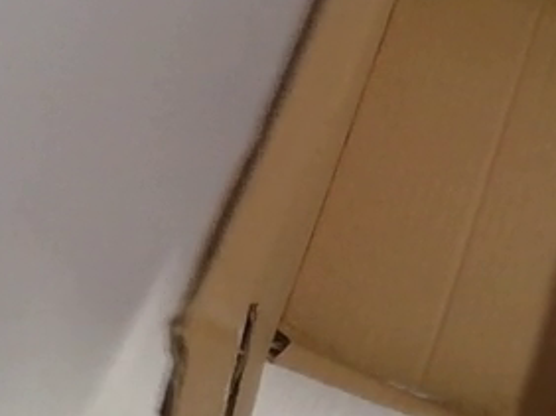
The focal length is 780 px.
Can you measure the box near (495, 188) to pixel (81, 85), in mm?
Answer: 133 mm
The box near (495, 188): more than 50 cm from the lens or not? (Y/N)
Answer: N
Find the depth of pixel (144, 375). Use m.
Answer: 0.225 m
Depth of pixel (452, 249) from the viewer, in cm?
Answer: 24.3 cm
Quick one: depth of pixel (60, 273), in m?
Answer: 0.225 m
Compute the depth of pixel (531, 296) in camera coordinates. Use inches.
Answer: 9.6 in
